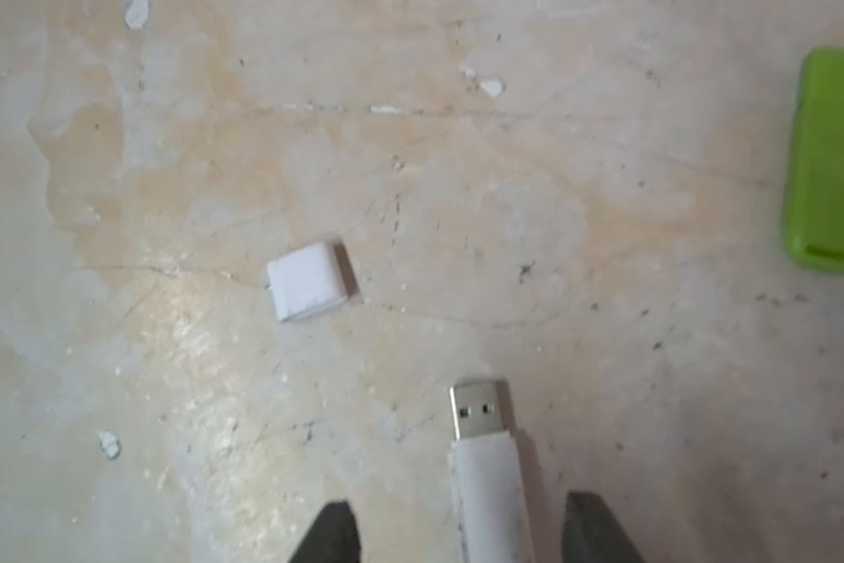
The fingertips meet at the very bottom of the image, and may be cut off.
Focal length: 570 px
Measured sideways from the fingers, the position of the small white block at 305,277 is 4 cm left.
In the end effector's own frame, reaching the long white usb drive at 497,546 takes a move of 1 cm right, 4 cm down and 3 cm forward.
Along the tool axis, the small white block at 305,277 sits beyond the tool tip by 7 cm.
